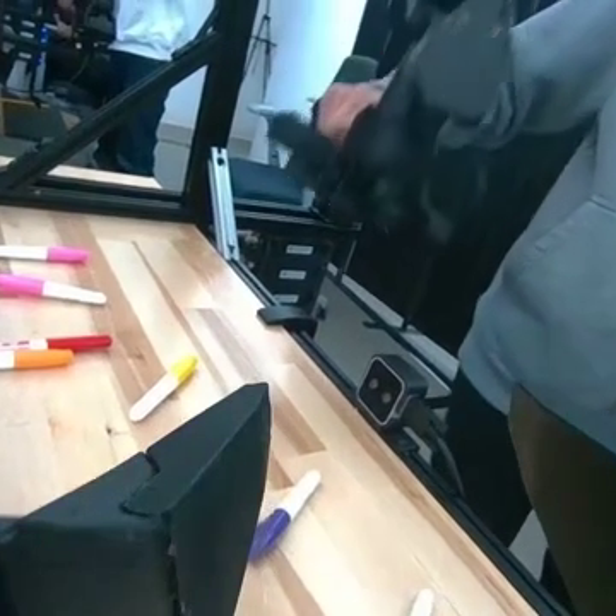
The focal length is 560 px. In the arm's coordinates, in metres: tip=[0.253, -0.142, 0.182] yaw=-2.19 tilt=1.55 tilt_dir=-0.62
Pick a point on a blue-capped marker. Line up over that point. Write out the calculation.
Blue-capped marker: at (271, 527)
Where the gripper would land: below the picture
Error right in the picture ≈ -0.008 m
Error up in the picture ≈ 0.155 m
Picture right, in the arm's axes = (cos(yaw), sin(yaw)) = (cos(-2.19), sin(-2.19)) = (-0.580, -0.814)
Picture up, in the arm's axes = (-sin(yaw), cos(yaw)) = (0.814, -0.580)
Move = error right × picture right + error up × picture up = -0.008 × (-0.580, -0.814) + 0.155 × (0.814, -0.580) = (0.131, -0.083) m
New position = tip + move = (0.253, -0.142) + (0.131, -0.083) = (0.384, -0.225) m
Length of the move = √(0.131² + (-0.083)²) = 0.155 m
Lined up before the move (within 0.02 m)? 0.155 ≥ 0.02, so no
